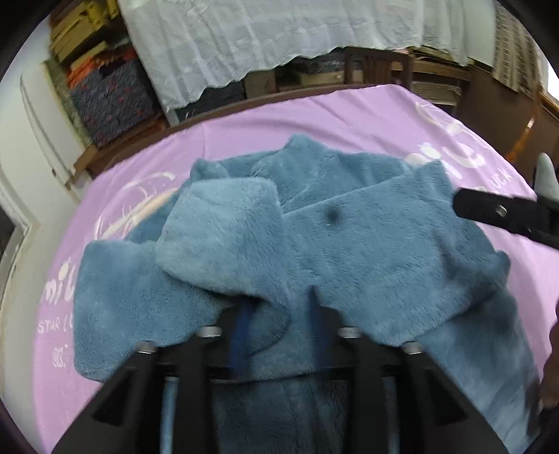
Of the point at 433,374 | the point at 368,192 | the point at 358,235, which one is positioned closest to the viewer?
the point at 433,374

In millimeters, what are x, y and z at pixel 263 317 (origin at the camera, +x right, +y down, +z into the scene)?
(-9, 41, 105)

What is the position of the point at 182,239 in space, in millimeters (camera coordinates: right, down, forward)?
(-57, 1, 115)

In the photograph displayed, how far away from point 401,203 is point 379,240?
0.044 metres

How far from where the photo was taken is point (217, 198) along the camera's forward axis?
0.129m

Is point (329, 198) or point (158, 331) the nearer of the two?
point (158, 331)

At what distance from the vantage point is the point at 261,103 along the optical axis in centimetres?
41.5

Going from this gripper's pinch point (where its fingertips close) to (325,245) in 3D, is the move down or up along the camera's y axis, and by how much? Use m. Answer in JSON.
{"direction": "up", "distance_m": 0.029}

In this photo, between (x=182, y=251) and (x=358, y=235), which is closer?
(x=182, y=251)

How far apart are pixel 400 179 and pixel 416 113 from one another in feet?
0.904

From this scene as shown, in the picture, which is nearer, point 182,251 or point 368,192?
point 182,251

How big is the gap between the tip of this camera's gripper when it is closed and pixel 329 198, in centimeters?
8.2

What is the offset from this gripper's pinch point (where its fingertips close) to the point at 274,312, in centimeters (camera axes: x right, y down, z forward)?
(-0.3, 0.4, -2.3)

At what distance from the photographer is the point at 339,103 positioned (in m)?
0.355

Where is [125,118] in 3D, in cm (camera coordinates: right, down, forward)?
(-90.8, -70.1, 87.1)

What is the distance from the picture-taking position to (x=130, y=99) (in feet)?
2.627

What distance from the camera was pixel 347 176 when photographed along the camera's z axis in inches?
7.34

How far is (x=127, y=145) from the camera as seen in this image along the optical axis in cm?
88.6

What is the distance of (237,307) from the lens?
95 mm

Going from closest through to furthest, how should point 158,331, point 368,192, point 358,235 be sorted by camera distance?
1. point 158,331
2. point 358,235
3. point 368,192

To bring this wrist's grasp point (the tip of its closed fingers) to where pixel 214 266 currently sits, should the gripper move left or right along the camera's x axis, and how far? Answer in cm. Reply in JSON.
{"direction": "left", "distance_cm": 3.3}

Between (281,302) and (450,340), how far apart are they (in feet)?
0.354

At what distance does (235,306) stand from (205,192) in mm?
79

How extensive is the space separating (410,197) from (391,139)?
5.74 inches

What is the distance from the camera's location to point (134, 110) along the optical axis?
0.858 meters

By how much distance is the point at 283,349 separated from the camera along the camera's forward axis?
10.2cm

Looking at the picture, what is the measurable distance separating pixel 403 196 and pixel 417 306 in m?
0.092
